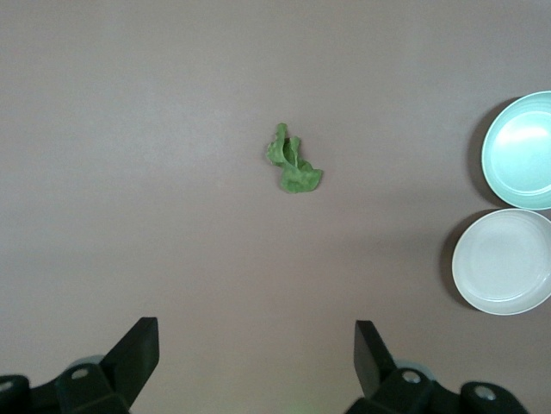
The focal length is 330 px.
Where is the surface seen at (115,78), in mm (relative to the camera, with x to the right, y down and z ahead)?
(-292, -238, 595)

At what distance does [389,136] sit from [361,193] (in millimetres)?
112

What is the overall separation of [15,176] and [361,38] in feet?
2.251

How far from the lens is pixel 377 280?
2.075 ft

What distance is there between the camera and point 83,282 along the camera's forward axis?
25.93 inches

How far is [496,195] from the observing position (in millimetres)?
600

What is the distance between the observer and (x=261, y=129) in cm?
59.9

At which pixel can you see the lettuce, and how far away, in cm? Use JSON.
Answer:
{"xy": [292, 161], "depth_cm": 57.7}

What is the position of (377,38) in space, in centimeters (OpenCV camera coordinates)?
(17.0, -29.4, 56.7)

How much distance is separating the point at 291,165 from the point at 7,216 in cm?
56.1

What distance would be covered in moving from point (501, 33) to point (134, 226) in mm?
733

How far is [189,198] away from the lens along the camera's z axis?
2.046ft

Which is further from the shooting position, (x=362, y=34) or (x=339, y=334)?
(x=339, y=334)

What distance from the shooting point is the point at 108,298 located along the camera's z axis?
0.662 meters

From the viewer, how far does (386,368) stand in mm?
114

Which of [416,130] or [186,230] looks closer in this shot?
[416,130]

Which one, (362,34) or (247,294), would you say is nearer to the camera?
(362,34)

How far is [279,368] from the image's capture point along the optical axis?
2.195ft
